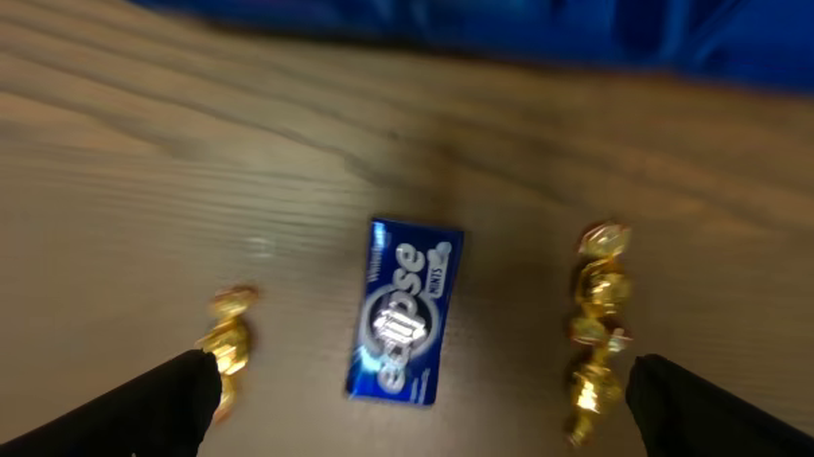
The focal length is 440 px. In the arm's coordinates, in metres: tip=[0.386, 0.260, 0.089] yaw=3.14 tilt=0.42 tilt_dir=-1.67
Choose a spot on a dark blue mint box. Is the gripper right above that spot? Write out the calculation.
Dark blue mint box: pixel (413, 250)
Where the gripper would land: (422, 282)
Offset right in the picture ≈ -0.004 m
Offset up in the picture ≈ 0.012 m
Picture right, in the arm's axes = (cos(yaw), sin(yaw)) = (cos(3.14), sin(3.14)) = (-1.000, 0.002)
Picture up, in the arm's axes = (-sin(yaw), cos(yaw)) = (-0.002, -1.000)
Move = offset right × picture right + offset up × picture up = -0.004 × (-1.000, 0.002) + 0.012 × (-0.002, -1.000) = (0.004, -0.012) m
Target = tip + move = (0.386, 0.260) + (0.004, -0.012) = (0.390, 0.248) m
Distance to move = √(0.004² + (-0.012)²) = 0.013 m
Lined up (within 0.02 m)? 0.013 < 0.02, so yes
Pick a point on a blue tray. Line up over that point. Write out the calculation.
Blue tray: pixel (787, 32)
Where the gripper would land: (422, 282)
Offset right in the picture ≈ 0.152 m
Offset up in the picture ≈ 0.106 m
Picture right, in the arm's axes = (cos(yaw), sin(yaw)) = (cos(3.14), sin(3.14)) = (-1.000, 0.002)
Picture up, in the arm's axes = (-sin(yaw), cos(yaw)) = (-0.002, -1.000)
Move = offset right × picture right + offset up × picture up = 0.152 × (-1.000, 0.002) + 0.106 × (-0.002, -1.000) = (-0.152, -0.106) m
Target = tip + move = (0.386, 0.260) + (-0.152, -0.106) = (0.234, 0.154) m
Distance to move = √((-0.152)² + (-0.106)²) = 0.185 m
Lined up already (within 0.02 m)? 0.185 ≥ 0.02, so no
